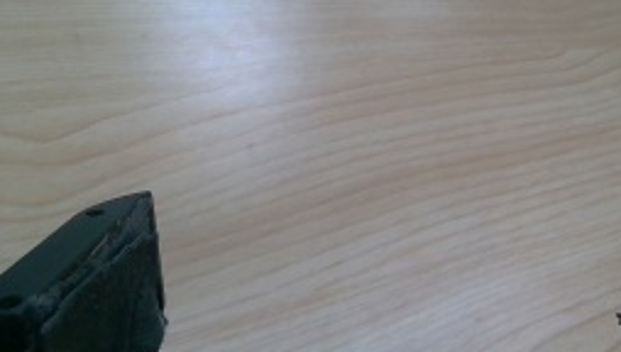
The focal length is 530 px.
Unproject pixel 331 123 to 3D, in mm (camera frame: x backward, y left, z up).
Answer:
(-182, -7, 18)

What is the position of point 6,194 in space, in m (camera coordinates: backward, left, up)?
(-0.143, 0.080, -0.005)

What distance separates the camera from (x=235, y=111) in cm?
17.9

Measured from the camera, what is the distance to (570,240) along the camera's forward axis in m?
0.160

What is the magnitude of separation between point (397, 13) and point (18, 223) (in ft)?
0.583

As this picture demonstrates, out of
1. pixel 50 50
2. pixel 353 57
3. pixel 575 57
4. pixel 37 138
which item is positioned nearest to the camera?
pixel 37 138

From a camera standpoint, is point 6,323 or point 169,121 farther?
point 169,121

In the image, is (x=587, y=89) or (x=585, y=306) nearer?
(x=585, y=306)

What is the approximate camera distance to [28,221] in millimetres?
138

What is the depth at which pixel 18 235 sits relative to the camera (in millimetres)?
135

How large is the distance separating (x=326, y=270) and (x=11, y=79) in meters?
0.118

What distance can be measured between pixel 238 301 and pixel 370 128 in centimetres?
8.2

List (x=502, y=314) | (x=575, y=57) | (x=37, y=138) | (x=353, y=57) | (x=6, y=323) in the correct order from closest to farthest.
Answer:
(x=6, y=323)
(x=502, y=314)
(x=37, y=138)
(x=353, y=57)
(x=575, y=57)

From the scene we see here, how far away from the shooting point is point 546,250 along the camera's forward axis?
156 mm

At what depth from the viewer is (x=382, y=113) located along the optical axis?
0.191 meters

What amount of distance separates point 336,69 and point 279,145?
0.050 metres

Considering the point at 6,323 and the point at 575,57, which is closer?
the point at 6,323

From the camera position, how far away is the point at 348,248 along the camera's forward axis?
5.74 inches

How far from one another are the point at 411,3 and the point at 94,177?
0.169 meters

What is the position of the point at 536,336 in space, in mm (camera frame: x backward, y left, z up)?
(-134, -60, -42)

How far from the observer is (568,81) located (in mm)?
226

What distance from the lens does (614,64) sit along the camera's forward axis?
9.57 inches

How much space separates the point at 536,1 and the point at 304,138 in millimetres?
176
